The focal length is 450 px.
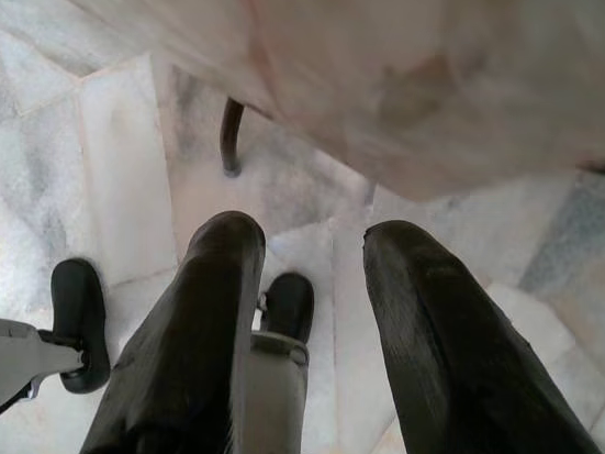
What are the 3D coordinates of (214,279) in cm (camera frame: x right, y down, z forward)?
(-1.4, 0.8, 7.1)

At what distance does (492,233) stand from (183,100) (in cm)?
48.5

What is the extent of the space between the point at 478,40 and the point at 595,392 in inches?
27.46

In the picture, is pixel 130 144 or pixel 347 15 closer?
pixel 347 15

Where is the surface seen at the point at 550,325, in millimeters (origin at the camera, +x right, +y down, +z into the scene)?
(357, 142, 650)

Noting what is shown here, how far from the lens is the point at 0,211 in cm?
65.8

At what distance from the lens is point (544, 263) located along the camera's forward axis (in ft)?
2.11

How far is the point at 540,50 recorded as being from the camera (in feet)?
0.43

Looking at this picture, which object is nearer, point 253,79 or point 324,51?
point 324,51

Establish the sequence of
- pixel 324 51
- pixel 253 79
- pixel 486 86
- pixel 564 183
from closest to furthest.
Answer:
1. pixel 486 86
2. pixel 324 51
3. pixel 253 79
4. pixel 564 183

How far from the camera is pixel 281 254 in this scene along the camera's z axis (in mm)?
646

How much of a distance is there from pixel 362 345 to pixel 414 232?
1.932 ft

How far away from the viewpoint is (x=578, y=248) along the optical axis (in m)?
0.64

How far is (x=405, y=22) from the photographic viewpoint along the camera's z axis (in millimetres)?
149

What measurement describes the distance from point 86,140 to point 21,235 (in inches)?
6.90

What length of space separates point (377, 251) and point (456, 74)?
9.8cm

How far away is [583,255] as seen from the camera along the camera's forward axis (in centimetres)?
64.1

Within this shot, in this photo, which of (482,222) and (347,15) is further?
(482,222)

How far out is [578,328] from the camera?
64.8 cm

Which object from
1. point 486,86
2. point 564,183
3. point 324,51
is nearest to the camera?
point 486,86

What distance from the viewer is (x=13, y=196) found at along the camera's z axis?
656 millimetres

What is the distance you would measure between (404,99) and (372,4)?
0.07 m

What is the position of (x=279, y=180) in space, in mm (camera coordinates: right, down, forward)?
(-34, -67, 637)
